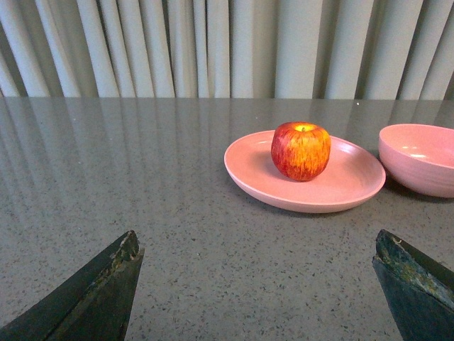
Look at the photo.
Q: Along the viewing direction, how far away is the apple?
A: 12.5 in
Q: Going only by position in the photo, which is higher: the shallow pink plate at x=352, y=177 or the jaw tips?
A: The shallow pink plate at x=352, y=177
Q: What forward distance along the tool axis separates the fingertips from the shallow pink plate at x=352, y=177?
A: 9.0 in
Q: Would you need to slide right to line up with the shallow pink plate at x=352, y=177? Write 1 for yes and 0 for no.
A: 1
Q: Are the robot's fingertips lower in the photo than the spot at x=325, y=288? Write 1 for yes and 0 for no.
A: 0
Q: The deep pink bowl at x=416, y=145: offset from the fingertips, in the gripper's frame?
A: Right: 10.1 in; down: 3.6 in; forward: 11.1 in
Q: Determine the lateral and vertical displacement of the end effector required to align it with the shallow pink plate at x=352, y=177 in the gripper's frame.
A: Right: 5.9 in; down: 4.4 in
